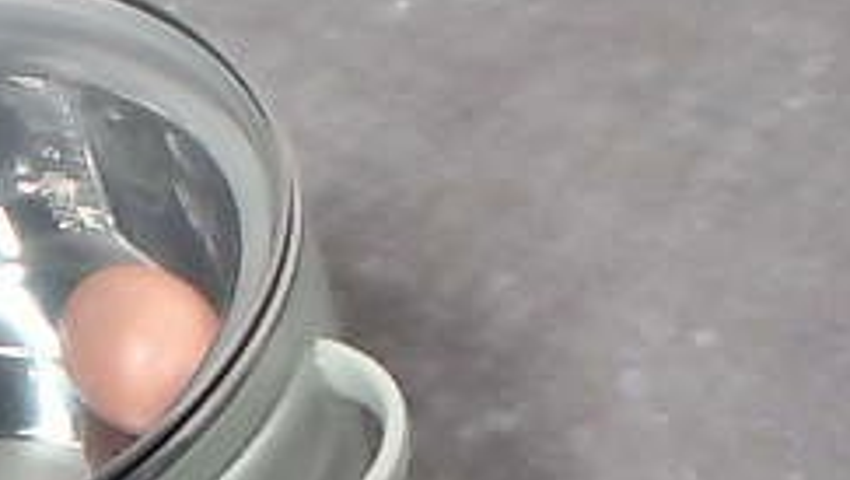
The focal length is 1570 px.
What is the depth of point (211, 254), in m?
0.416
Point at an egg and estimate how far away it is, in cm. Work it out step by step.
Location: (141, 324)
Opposite edges: (87, 402), (172, 273)
Size in the image = sqrt((172 - 87)**2 + (402 - 273)**2) = 154 px
True size ~ 4.2 cm
Distance from the camera = focal length * true size / size in the image = 1570 * 4.2 / 154 = 42.8 cm
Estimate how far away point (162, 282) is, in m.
0.434
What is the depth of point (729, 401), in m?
0.502
